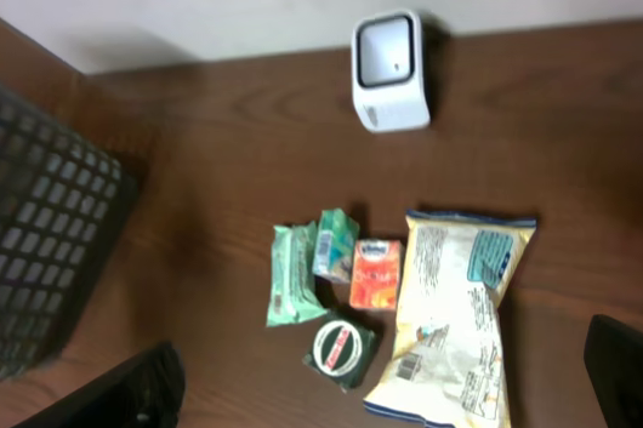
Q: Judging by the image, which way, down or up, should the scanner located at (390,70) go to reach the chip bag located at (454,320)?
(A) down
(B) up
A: (A) down
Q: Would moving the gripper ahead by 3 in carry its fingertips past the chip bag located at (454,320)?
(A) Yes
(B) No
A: (B) No
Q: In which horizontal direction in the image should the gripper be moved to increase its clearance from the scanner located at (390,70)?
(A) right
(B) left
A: (B) left
